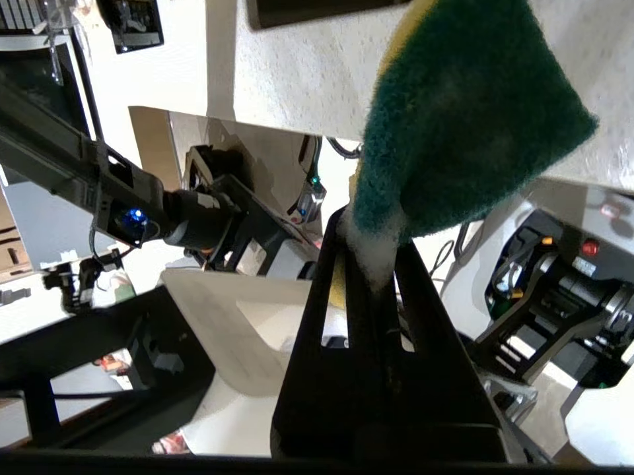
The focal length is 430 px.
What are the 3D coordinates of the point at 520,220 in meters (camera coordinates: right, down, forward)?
(0.449, -0.039, 0.930)

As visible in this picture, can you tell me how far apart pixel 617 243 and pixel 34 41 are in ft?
4.61

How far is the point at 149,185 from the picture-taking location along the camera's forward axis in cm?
56.0

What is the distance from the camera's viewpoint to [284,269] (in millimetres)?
555

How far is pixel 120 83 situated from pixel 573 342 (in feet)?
4.11

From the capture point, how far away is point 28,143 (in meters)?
0.41

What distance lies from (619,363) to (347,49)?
92.2cm

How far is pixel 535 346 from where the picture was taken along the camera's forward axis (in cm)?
84.8

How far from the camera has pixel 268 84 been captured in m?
0.45

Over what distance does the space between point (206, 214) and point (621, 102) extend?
1.698ft

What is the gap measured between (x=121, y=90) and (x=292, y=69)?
772 millimetres

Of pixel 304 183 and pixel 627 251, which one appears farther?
pixel 304 183

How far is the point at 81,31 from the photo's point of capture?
1135mm

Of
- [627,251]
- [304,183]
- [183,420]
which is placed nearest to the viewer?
[183,420]

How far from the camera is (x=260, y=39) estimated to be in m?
0.44

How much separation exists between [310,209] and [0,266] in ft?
8.15

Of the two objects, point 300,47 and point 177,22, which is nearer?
point 300,47

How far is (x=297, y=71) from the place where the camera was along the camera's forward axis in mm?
404

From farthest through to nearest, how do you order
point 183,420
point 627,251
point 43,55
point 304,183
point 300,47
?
point 304,183 > point 43,55 > point 627,251 > point 300,47 > point 183,420

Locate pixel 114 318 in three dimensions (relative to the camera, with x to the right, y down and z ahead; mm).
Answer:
(-137, 55, 288)

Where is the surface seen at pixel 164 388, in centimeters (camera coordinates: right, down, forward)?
(-8.8, 8.7, 24.4)

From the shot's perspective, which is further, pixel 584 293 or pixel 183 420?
pixel 584 293

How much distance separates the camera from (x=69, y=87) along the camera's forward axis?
1209mm
